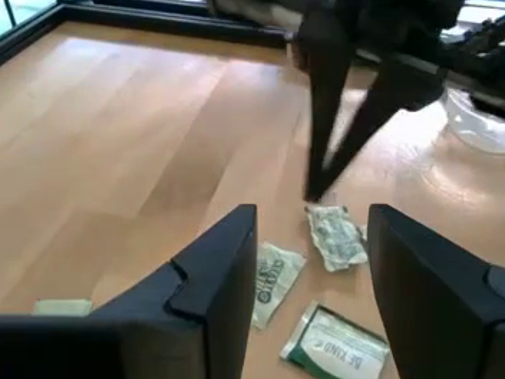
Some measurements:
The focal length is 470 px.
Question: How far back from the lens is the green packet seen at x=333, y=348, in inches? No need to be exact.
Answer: Looks like 10 inches.

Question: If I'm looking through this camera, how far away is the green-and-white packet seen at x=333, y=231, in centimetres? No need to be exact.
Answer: That's 33 centimetres.

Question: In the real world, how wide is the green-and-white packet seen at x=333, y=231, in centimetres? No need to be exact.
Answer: The green-and-white packet seen at x=333, y=231: about 3 centimetres.

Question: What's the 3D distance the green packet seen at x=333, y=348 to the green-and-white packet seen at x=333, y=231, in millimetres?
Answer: Around 88 millimetres, point to point.

